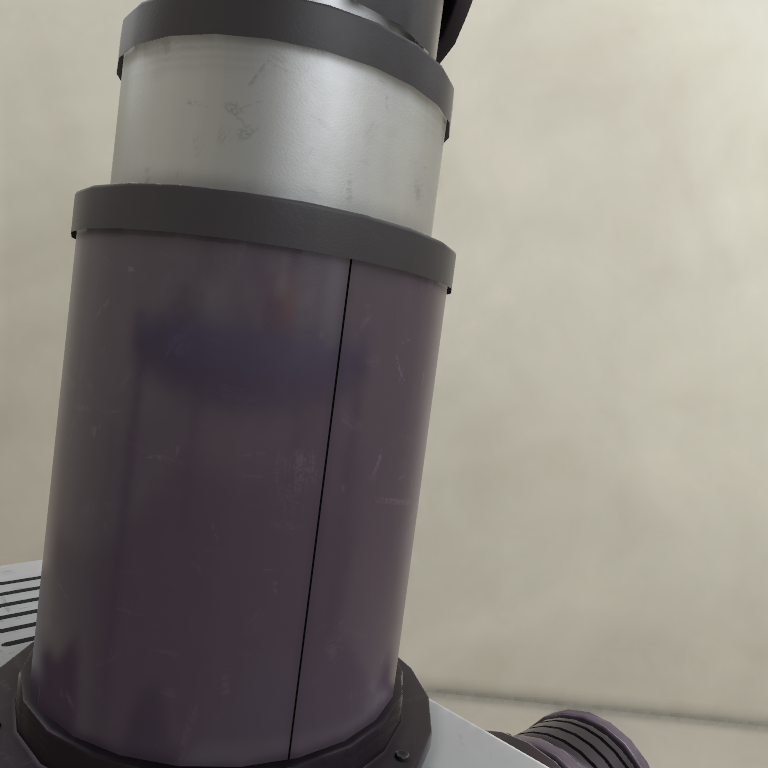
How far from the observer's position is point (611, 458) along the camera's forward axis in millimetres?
1507

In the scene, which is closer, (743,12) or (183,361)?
(183,361)

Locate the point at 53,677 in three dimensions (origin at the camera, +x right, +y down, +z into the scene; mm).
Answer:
(-121, 108, 241)

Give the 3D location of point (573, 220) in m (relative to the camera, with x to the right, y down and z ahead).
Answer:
(0.425, -0.367, 1.472)

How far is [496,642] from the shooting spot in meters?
1.520

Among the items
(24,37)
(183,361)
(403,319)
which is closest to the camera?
(183,361)

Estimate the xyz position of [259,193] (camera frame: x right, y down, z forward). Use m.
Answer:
(-0.043, -0.065, 0.224)

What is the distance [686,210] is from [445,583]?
3.308 ft

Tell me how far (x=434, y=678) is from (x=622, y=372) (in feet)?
2.712

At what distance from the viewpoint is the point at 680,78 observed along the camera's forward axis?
1.465 metres

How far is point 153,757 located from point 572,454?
4.516 feet

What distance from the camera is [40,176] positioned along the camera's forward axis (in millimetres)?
1416

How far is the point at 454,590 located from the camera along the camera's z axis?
59.39 inches

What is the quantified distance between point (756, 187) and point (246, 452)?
161.7 cm

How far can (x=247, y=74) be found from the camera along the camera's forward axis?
8.76 inches

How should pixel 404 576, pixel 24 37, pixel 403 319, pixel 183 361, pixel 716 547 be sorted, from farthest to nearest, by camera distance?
pixel 716 547
pixel 24 37
pixel 404 576
pixel 403 319
pixel 183 361

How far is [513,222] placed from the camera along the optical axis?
4.811 ft

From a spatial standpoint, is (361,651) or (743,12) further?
(743,12)

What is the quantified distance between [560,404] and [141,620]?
1.361 m

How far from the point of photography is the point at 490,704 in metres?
1.498

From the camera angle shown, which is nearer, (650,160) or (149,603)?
(149,603)

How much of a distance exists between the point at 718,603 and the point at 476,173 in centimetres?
114.3

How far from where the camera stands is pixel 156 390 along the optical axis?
0.220 meters
